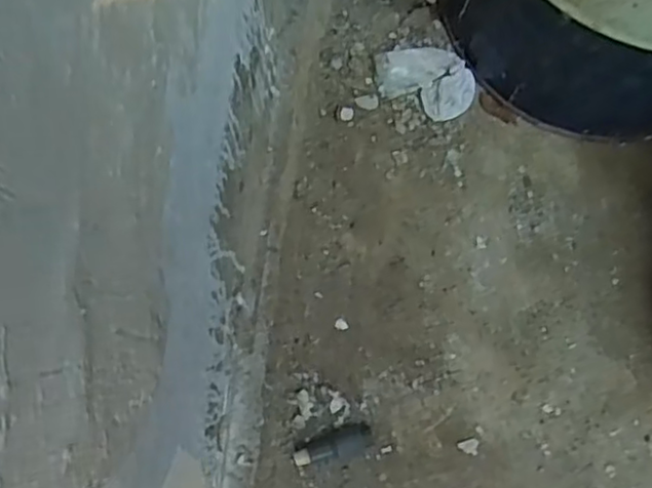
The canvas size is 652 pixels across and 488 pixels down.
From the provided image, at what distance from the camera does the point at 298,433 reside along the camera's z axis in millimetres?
1104

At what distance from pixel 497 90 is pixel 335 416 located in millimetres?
609

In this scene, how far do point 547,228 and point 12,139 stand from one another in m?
0.971

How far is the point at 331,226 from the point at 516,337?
1.160 ft

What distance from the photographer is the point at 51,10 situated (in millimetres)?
385

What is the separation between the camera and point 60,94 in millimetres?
401

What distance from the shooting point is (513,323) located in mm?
1137

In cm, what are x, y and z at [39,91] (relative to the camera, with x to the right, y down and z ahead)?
(-15.3, -8.1, 37.9)

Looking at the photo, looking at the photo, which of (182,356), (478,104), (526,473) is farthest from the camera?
(478,104)

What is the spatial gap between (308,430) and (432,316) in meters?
0.270

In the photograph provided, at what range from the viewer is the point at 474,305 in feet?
3.771

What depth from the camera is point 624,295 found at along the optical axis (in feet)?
3.759

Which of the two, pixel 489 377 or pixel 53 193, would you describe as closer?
pixel 53 193

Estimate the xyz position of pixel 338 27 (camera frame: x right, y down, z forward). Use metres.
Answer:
(0.022, -0.383, 1.244)

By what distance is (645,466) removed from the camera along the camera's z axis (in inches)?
43.16

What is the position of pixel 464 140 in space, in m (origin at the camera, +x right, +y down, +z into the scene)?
(0.239, -0.178, 1.208)

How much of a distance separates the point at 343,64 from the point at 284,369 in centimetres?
54.1

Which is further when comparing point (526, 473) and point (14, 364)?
point (526, 473)

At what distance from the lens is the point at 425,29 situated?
1.246 metres

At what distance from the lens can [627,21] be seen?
0.852 metres

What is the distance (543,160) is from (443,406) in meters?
0.452

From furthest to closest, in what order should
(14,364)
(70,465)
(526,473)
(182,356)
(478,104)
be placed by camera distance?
(478,104) → (526,473) → (182,356) → (70,465) → (14,364)
